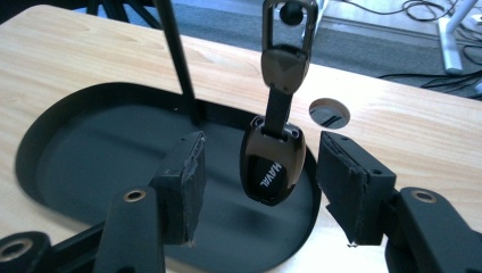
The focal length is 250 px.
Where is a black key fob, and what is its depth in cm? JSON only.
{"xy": [272, 160], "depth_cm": 16.2}
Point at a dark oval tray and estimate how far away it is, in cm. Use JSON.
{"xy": [98, 142], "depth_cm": 27.7}
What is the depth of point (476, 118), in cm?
30.0
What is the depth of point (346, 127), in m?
0.29
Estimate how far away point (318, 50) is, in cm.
146.0
